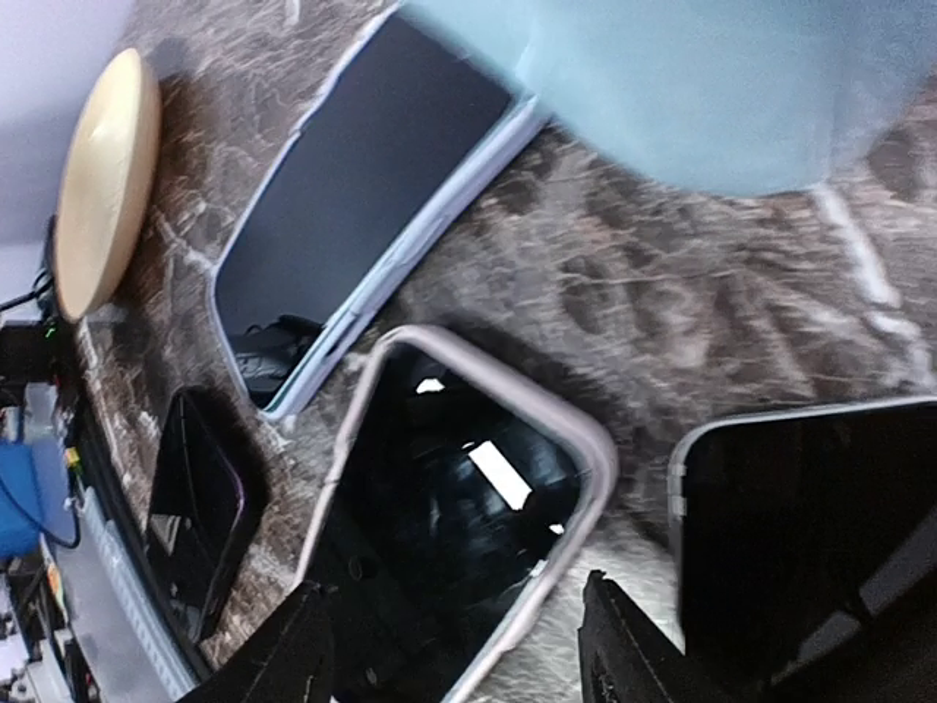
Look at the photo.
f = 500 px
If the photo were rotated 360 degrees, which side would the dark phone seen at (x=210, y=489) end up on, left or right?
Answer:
left
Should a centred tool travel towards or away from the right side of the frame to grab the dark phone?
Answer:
away from
